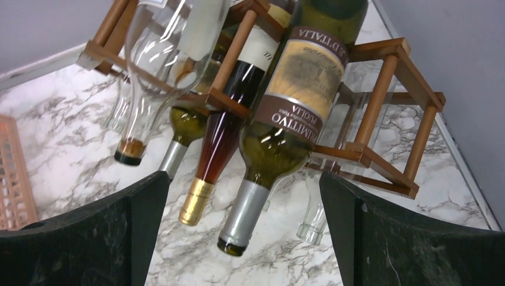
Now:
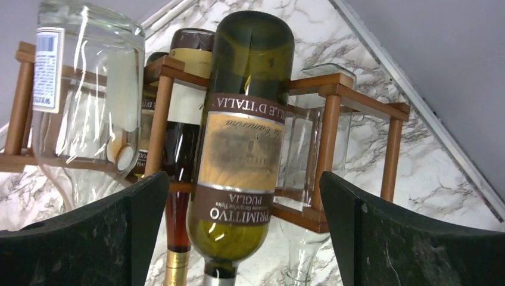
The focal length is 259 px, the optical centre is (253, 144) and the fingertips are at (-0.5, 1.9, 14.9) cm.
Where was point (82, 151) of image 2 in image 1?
[151, 61]
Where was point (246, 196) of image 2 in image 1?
[306, 111]
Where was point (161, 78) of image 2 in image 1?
[248, 12]
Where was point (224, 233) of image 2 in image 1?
[278, 140]
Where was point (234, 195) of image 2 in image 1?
[297, 107]
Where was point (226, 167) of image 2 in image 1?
[296, 82]
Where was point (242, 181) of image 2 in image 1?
[306, 97]
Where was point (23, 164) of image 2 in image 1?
[103, 56]
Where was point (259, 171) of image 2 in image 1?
[321, 96]
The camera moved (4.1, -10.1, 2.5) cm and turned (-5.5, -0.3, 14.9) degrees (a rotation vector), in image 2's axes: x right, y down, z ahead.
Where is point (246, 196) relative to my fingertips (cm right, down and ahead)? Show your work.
In image 1: (306, 111)
Lens distortion: small
With the camera's turn undone = (306, 111) rotated by (5.5, 0.3, -14.9) degrees = (295, 73)
Shift in y = 73 - 196 = -123 px
Pixels from centre = 73 - 144 = -71 px
Depth = (focal length * move down - pixels from centre * move ahead) / shift = (259 * (-10.1) - (-71) * 2.5) / (-123) = (-2615.9 - (-177.5)) / (-123) = -2438.4 / (-123) = 19.8 cm
Right of the camera = (x - centre x) * depth / focal length = (246 - 253) * 19.8 / 259 = -0.5 cm
Down from the camera = (y - centre y) * depth / focal length = (196 - 144) * 19.8 / 259 = 4.0 cm
From the fingertips = (right, down, depth) - fingertips = (-0.5, 4.0, 19.8) - (-0.5, 1.9, 14.9) = (0.0, 2.1, 4.9) cm
If I closed now, would that point be between the fingertips? no
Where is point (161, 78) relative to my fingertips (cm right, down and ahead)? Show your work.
In image 1: (248, 12)
Lens distortion: small
With the camera's turn undone = (248, 12) rotated by (5.5, 0.3, -14.9) degrees = (210, -15)
Shift in y = -15 - 78 = -93 px
Pixels from centre = -15 - 144 = -159 px
Depth = (focal length * move down - pixels from centre * move ahead) / shift = (259 * (-10.1) - (-159) * 2.5) / (-93) = (-2615.9 - (-397.5)) / (-93) = -2218.4 / (-93) = 23.9 cm
Right of the camera = (x - centre x) * depth / focal length = (161 - 253) * 23.9 / 259 = -8.5 cm
Down from the camera = (y - centre y) * depth / focal length = (78 - 144) * 23.9 / 259 = -6.1 cm
From the fingertips = (right, down, depth) - fingertips = (-8.5, -6.1, 23.9) - (-0.5, 1.9, 14.9) = (-8.0, -8.0, 9.0) cm
If I closed now, would that point be between the fingertips? no
